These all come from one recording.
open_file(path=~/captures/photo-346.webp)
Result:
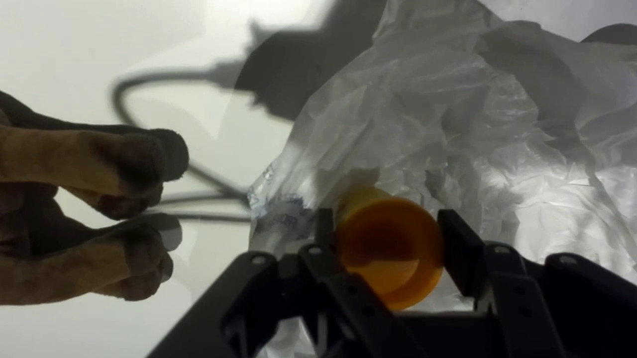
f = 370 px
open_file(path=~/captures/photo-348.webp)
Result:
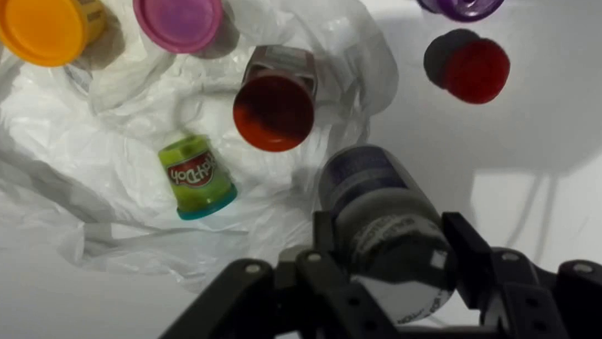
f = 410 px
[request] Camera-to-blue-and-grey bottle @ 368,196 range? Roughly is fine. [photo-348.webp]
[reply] 161 millimetres
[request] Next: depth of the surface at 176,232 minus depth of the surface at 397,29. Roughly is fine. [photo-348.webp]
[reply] 48 millimetres
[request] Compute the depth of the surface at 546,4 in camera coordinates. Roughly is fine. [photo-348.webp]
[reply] 295 millimetres
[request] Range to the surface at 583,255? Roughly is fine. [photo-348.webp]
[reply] 406 millimetres
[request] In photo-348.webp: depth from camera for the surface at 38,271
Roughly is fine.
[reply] 409 millimetres
